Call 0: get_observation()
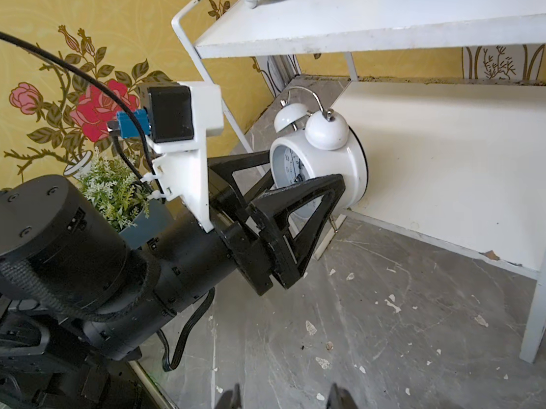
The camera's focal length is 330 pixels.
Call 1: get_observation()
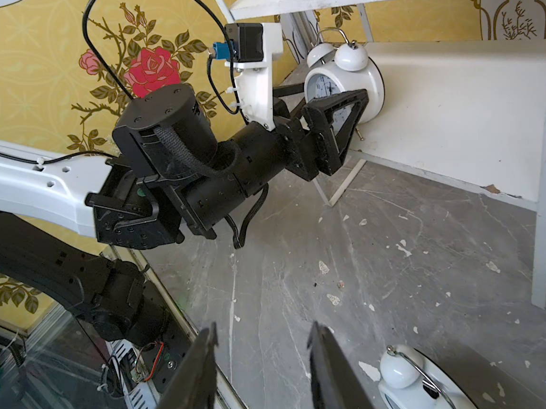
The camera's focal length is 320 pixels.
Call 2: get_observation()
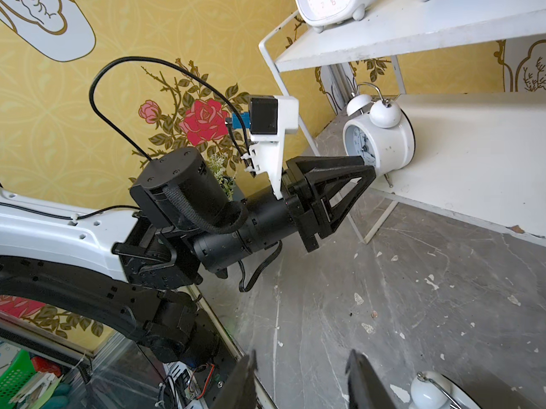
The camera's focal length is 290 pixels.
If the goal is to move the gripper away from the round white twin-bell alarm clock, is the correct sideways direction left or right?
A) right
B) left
B
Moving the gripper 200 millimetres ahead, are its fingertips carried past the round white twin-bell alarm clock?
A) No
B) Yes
A
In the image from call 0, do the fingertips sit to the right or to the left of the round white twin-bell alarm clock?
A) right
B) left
B
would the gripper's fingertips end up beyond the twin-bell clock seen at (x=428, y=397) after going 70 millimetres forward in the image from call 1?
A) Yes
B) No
B
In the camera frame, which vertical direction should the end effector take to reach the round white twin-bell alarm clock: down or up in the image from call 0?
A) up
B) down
A
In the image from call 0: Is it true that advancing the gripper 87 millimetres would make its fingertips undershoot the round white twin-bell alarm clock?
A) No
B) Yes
B
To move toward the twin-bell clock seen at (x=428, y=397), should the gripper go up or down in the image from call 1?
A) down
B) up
A
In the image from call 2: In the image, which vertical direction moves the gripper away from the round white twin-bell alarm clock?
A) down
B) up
A
